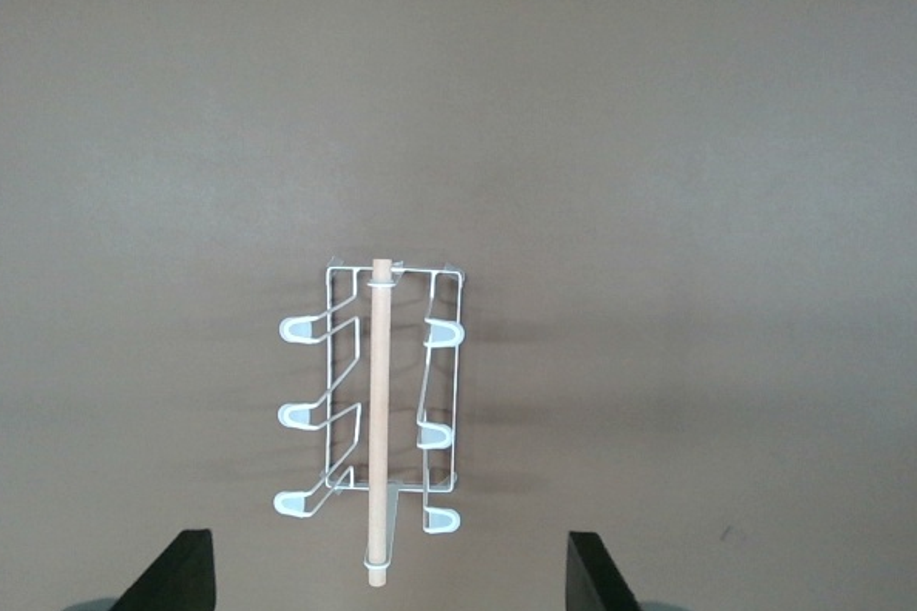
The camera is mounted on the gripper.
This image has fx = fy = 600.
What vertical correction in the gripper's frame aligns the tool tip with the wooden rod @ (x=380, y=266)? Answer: Up by 3.6 in.
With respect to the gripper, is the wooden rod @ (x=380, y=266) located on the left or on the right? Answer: Left.
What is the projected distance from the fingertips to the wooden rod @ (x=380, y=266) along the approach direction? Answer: 10.5 in.
